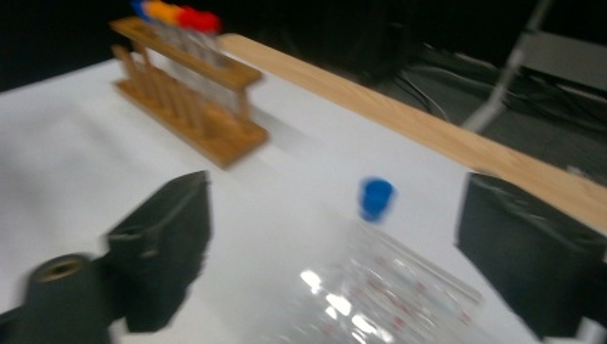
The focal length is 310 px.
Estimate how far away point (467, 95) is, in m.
1.618
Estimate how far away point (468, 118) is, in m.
1.470
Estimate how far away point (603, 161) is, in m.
1.252
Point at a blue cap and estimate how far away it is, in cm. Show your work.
Pixel: (375, 197)
Edge pixels: (367, 221), (381, 177)
Span in pixels = sqrt((381 - 367)^2 + (221 - 177)^2) = 46 px
Actual span: about 2.3 cm
Distance = focal length * actual span / span in pixels = 310 * 2.3 / 46 = 15.5 cm
